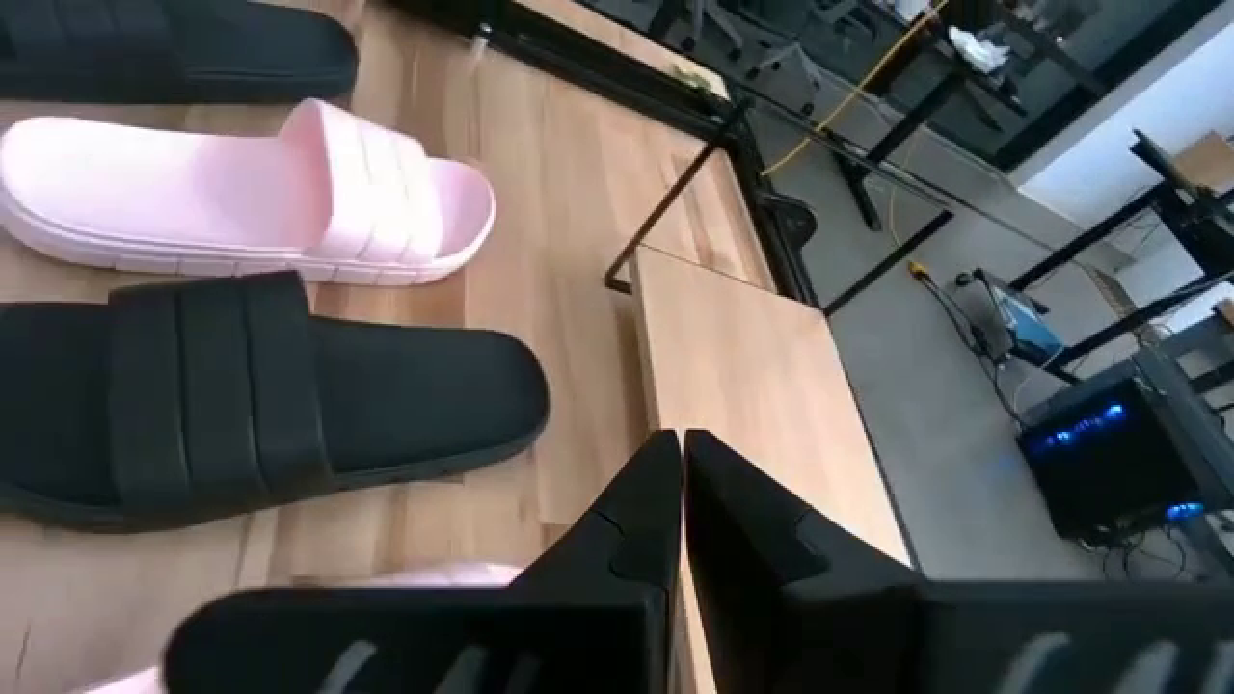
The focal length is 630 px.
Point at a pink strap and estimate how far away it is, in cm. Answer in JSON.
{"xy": [388, 230], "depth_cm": 36.0}
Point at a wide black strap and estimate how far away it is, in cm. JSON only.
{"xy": [216, 415], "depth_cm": 24.4}
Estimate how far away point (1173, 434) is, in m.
2.39
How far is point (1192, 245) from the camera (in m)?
2.71
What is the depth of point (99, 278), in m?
0.30
